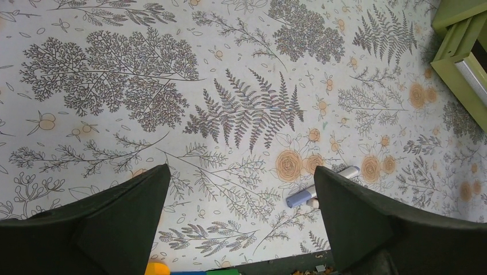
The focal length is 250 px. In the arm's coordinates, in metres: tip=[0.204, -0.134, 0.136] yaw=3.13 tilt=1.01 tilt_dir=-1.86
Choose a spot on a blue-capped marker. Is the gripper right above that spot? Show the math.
Blue-capped marker: pixel (299, 198)
Going straight down, the gripper lands at: (193, 166)
Gap right in the image ~ 0.129 m
Gap up in the image ~ -0.041 m
Image right, in the arm's axes = (cos(yaw), sin(yaw)) = (cos(3.13), sin(3.13)) = (-1.000, 0.012)
Image up, in the arm's axes = (-sin(yaw), cos(yaw)) = (-0.012, -1.000)
Move = gap right * image right + gap up * image up = 0.129 * (-1.000, 0.012) + (-0.041) * (-0.012, -1.000) = (-0.129, 0.043) m
New position = tip + move = (0.204, -0.134) + (-0.129, 0.043) = (0.075, -0.091) m
Length of the move = sqrt((-0.129)**2 + 0.043**2) = 0.136 m
Lined up (within 0.02 m)? 0.136 >= 0.02, so no
